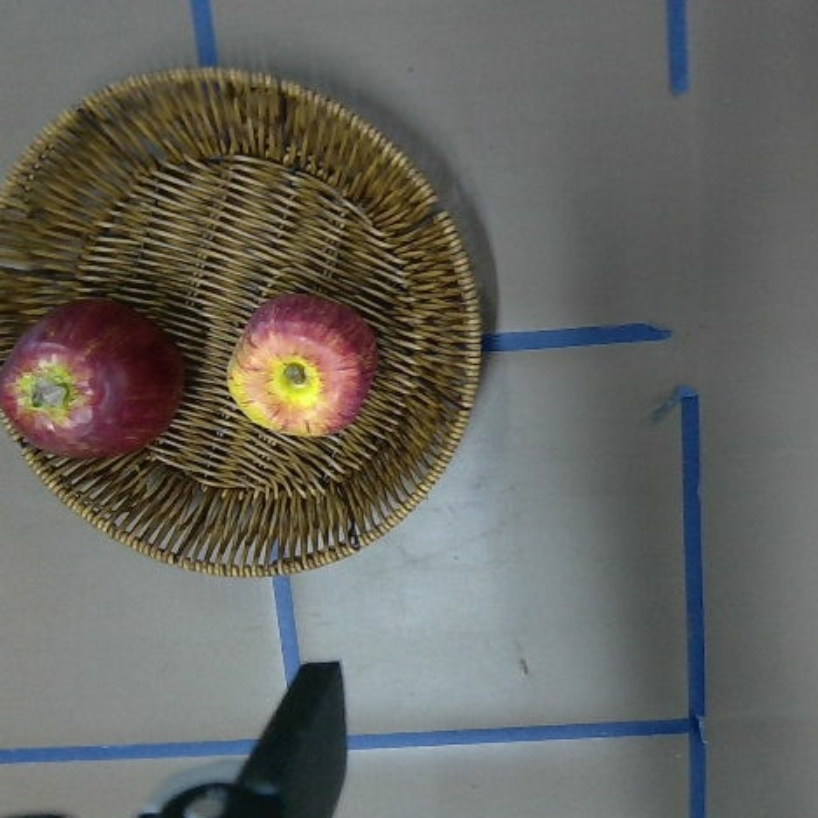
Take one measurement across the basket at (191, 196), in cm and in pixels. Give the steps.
Actual span ≈ 25.0 cm
Opposite edges: (119, 538), (336, 104)
Span in pixels = √((336 − 119)² + (538 − 104)²) = 485 px
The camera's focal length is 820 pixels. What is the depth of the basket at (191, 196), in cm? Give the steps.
Distance from the camera = focal length × actual span ÷ span in pixels = 820 × 25.0 ÷ 485 = 42.3 cm
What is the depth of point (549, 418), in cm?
44.9
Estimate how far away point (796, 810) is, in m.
0.502
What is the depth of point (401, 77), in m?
0.409
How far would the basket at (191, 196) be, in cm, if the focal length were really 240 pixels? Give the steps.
Distance from the camera = focal length × actual span ÷ span in pixels = 240 × 25.0 ÷ 485 = 12.4 cm
